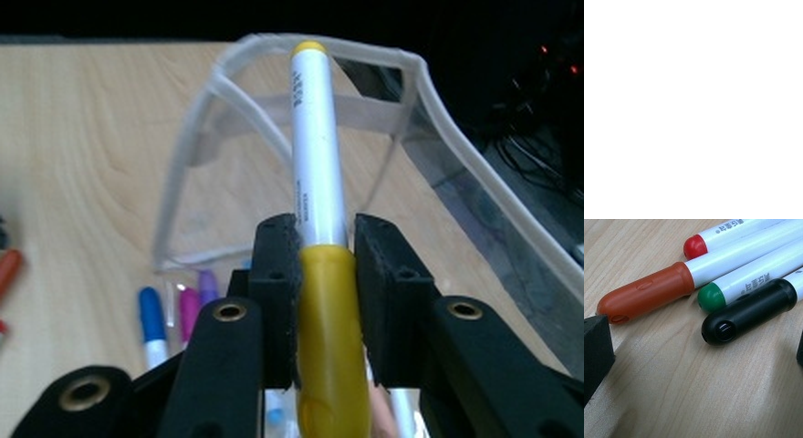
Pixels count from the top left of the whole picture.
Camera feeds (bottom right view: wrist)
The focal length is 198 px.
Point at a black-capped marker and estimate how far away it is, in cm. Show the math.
Location: (752, 309)
Opposite edges: (702, 336), (793, 288)
Apparent size = √((793 − 702)² + (336 − 288)²) = 103 px
Physical size ≈ 4.8 cm
Depth = focal length × physical size / apparent size = 198 × 4.8 / 103 = 9.2 cm
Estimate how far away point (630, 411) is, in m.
0.086
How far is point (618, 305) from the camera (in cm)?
9.0
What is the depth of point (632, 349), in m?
0.097
